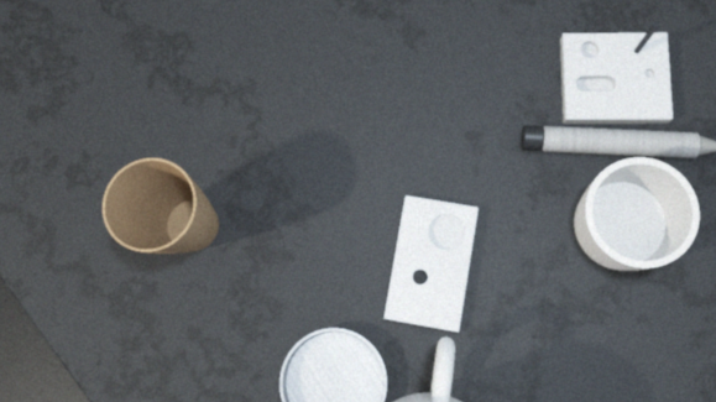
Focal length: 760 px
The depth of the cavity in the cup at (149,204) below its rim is 8.2 cm.
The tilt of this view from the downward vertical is 11 degrees.
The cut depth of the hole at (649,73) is 0.4 cm.
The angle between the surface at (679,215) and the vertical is 3 degrees.
